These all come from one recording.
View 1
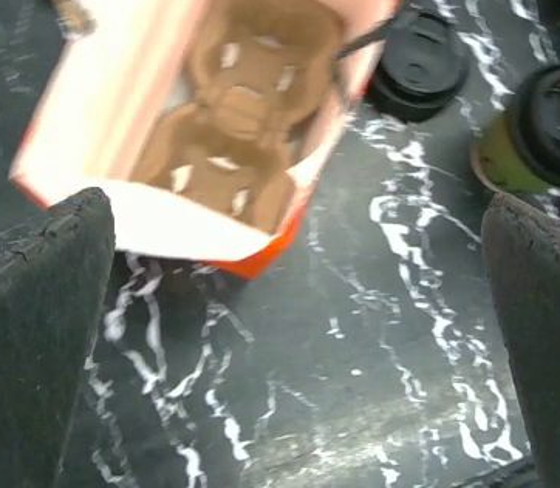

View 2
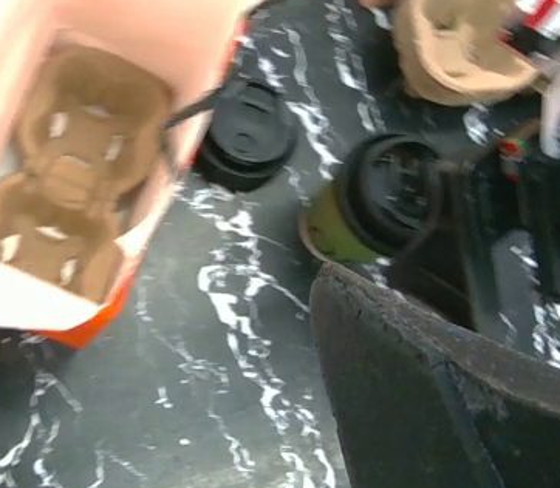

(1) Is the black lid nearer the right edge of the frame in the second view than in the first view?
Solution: No.
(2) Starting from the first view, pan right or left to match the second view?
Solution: Right.
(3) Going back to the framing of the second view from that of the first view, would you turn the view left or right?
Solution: Right.
